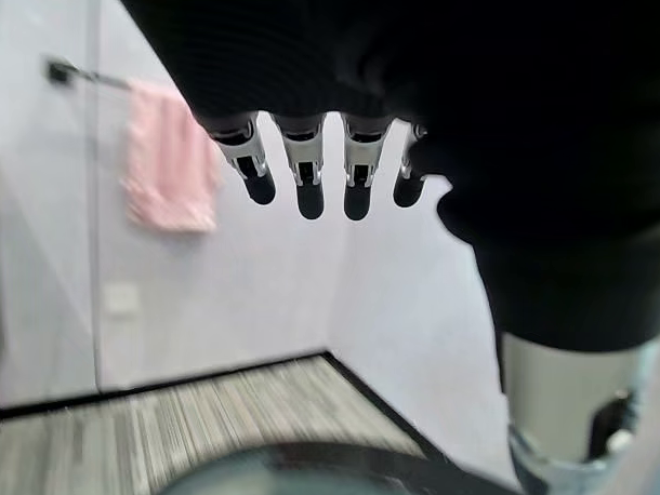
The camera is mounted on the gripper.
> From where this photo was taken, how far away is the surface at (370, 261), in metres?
1.185 metres
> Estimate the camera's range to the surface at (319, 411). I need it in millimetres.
1051 millimetres
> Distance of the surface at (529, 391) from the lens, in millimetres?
73 millimetres
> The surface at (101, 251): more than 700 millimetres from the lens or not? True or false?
true
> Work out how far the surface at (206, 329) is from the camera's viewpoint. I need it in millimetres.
1074 millimetres
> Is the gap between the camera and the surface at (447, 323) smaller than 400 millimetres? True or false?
false
